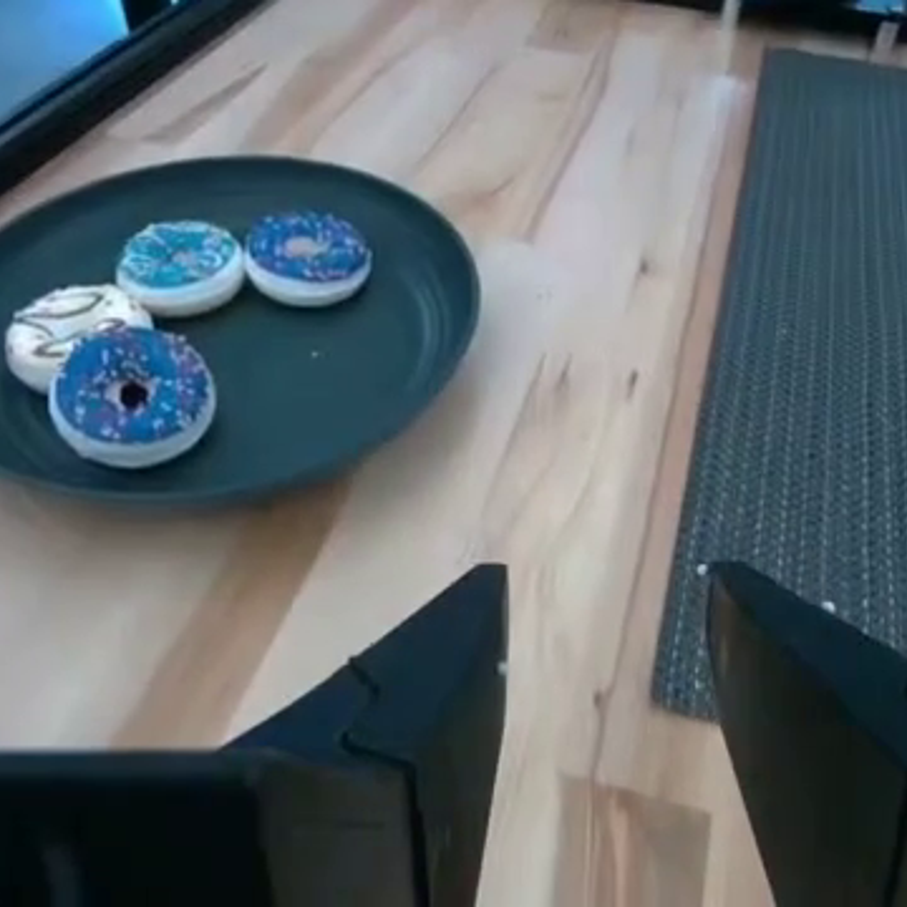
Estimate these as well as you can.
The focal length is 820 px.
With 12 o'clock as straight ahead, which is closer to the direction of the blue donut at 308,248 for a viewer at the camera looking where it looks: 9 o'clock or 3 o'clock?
9 o'clock.
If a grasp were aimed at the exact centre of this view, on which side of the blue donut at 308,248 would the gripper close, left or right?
Right.
